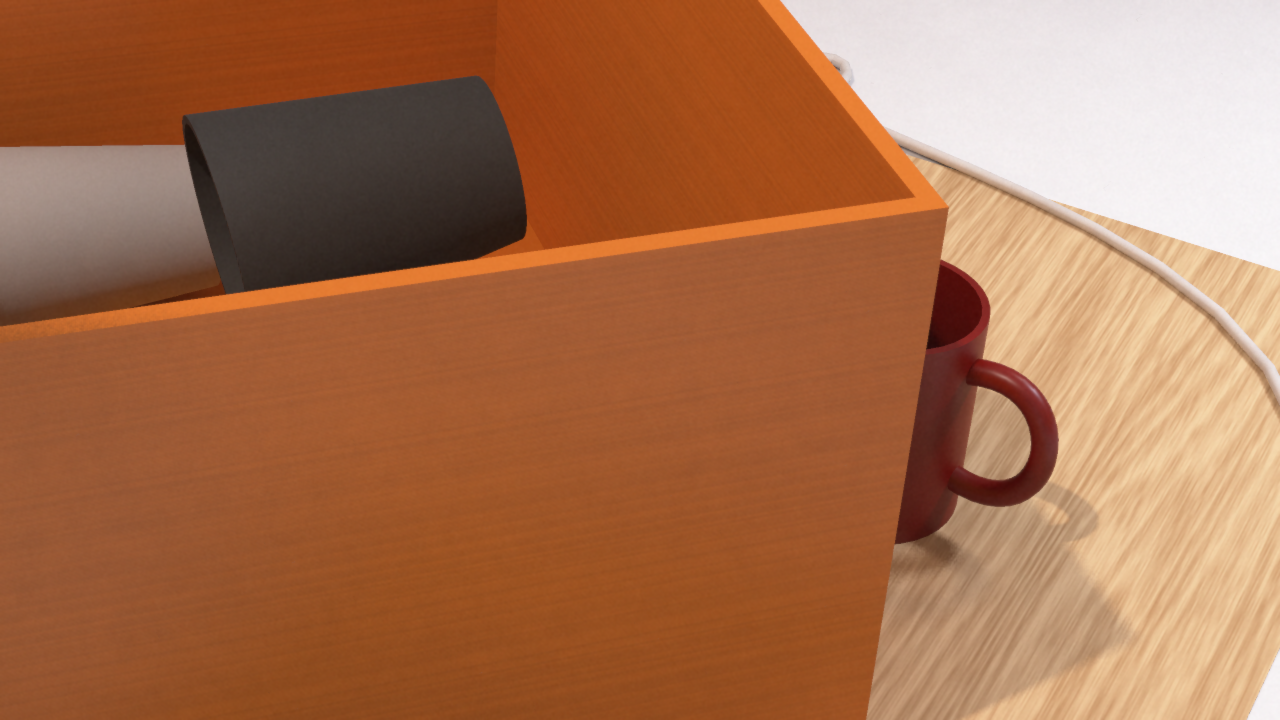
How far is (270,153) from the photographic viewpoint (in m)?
0.847

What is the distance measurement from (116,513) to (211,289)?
14.51 inches

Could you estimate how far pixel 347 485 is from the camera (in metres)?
0.695

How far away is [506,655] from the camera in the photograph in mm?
753

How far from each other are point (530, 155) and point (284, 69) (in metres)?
0.110

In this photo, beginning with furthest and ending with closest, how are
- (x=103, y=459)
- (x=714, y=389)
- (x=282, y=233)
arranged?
1. (x=282, y=233)
2. (x=714, y=389)
3. (x=103, y=459)

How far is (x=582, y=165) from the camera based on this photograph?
100.5 cm

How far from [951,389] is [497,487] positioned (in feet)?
0.789

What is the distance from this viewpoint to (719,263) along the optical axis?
694 mm

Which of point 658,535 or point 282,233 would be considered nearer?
point 658,535

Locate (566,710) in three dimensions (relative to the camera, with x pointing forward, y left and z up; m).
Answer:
(0.776, 0.023, -0.107)

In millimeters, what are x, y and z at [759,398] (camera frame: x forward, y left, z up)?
(728, -34, -11)

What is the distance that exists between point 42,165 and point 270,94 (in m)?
0.137

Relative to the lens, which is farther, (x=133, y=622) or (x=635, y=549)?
(x=635, y=549)

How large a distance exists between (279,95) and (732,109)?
300 millimetres

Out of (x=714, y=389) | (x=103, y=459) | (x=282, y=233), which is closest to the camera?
(x=103, y=459)

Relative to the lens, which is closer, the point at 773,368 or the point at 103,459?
the point at 103,459

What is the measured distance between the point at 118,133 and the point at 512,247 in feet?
0.562

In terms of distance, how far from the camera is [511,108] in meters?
1.089

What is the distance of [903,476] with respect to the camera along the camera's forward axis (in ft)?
2.517

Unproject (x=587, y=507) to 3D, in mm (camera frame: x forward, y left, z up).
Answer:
(730, 15, -43)

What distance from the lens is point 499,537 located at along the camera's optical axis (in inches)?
28.54

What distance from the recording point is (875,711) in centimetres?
86.2
